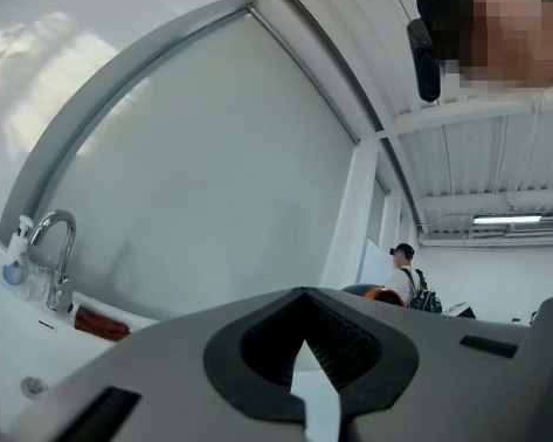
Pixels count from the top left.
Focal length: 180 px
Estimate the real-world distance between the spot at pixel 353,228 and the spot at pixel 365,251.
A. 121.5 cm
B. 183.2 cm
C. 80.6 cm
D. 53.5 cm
C. 80.6 cm
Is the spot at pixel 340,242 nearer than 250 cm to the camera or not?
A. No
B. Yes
B. Yes
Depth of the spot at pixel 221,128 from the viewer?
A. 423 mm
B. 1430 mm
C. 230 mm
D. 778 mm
D. 778 mm
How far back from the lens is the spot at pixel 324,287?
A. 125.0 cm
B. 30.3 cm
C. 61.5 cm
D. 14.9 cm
A. 125.0 cm
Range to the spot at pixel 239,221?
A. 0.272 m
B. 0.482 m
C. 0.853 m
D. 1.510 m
C. 0.853 m
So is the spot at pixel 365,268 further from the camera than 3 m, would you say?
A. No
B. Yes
A. No
